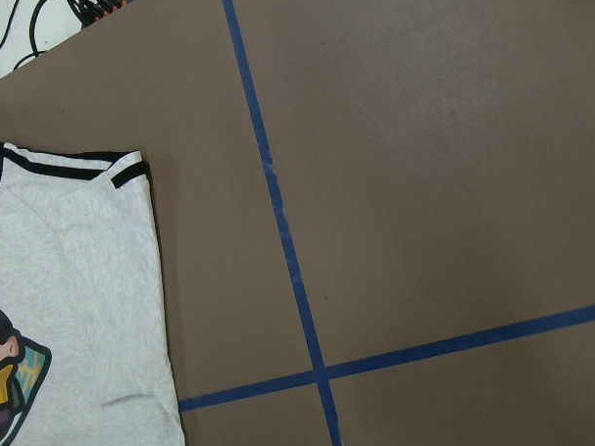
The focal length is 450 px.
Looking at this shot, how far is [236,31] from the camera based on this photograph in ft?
1.384

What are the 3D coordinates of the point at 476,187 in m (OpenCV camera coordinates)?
(0.133, -0.026, 0.333)

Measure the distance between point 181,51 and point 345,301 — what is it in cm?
28.7

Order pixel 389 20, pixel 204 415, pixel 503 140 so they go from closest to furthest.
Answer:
pixel 503 140, pixel 389 20, pixel 204 415

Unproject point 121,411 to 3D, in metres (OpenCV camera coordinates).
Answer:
(-0.164, 0.175, 0.424)

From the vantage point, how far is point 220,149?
416 mm

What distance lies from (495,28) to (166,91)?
298 millimetres

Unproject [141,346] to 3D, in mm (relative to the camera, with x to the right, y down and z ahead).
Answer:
(-142, 112, 415)

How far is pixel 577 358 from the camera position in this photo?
0.299m

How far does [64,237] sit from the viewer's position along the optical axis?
468 millimetres

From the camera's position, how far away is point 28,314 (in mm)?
478

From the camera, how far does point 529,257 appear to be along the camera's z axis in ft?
1.035

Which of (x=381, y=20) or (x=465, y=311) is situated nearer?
(x=465, y=311)

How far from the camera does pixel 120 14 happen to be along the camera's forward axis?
1.562 ft

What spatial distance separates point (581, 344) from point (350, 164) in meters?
0.208

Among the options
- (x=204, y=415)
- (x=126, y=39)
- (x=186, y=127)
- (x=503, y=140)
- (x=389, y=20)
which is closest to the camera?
(x=503, y=140)

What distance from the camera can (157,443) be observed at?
0.406 meters

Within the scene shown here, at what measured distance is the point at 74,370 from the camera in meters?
0.448

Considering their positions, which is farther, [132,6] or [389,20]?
[132,6]

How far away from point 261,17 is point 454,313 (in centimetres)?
30.6

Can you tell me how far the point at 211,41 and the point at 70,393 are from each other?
368mm

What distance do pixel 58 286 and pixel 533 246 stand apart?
441 mm

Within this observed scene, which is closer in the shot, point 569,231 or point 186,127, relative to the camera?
point 569,231
